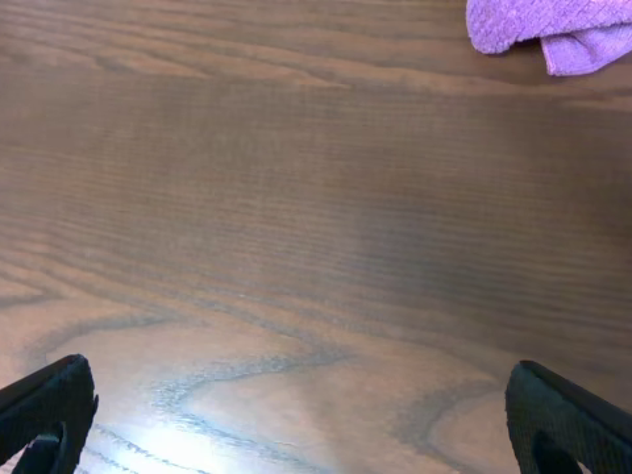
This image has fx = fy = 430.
> With depth held fixed, what translation aligns the gripper with the cloth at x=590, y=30? Reply in plain English.
About 18.1 cm to the right and 7.8 cm up.
> Advance the TCP 50 cm along its approach direction: would it remain short of the cloth? (Y/N)
N
